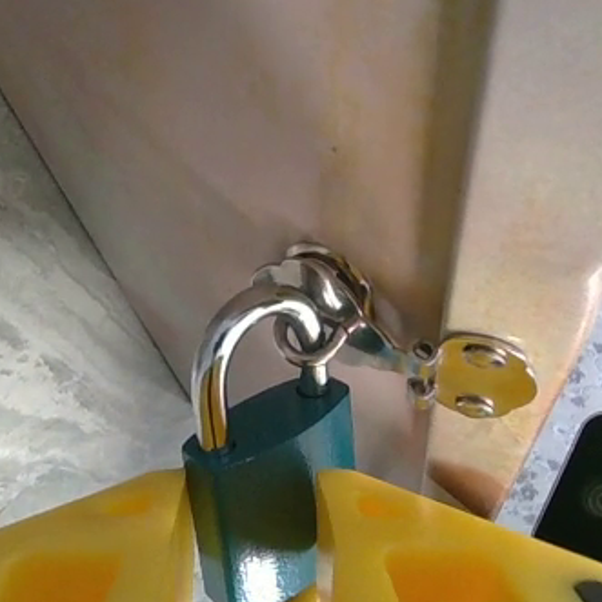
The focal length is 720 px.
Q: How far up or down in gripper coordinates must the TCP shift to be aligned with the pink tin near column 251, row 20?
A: Up 6.0 cm
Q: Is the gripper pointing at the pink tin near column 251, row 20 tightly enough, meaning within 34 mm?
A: No
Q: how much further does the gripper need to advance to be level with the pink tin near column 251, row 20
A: 1.0 cm
